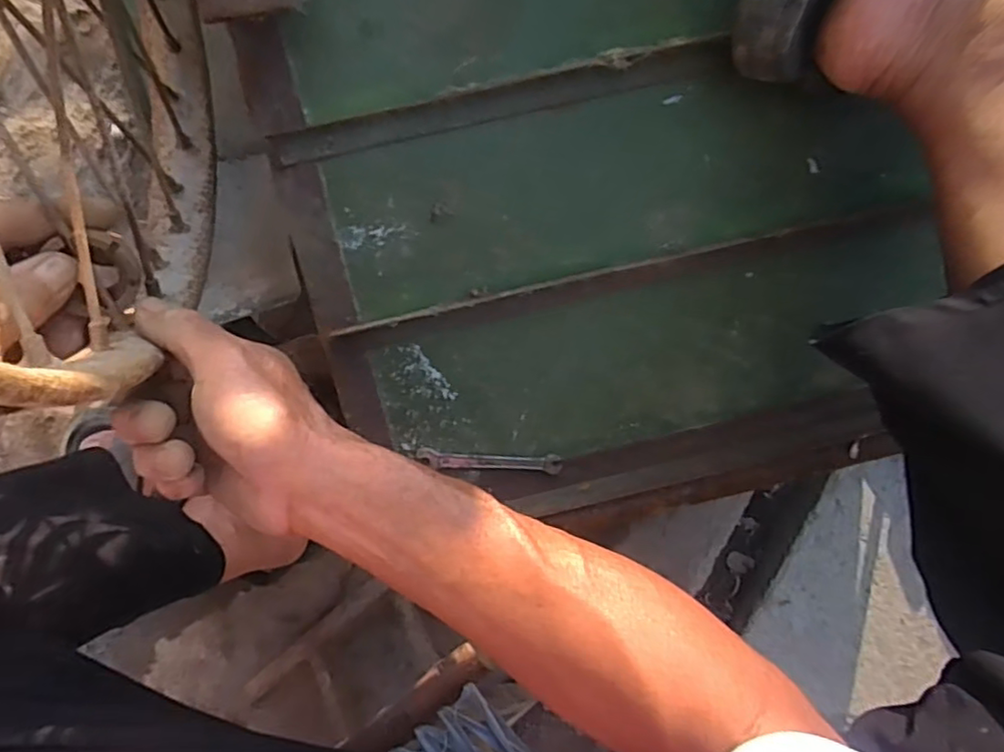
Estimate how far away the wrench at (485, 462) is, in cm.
44.7
